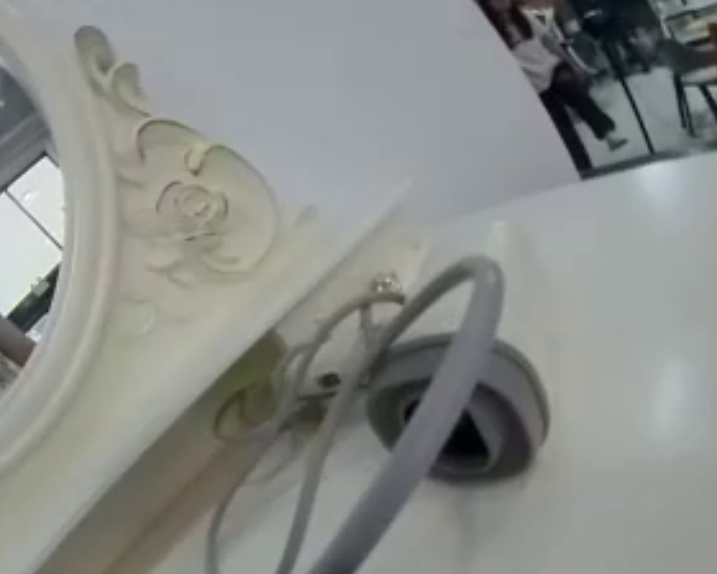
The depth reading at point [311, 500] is 7 inches.
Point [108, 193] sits 12 inches from the camera.
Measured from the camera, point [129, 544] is 10 inches away.
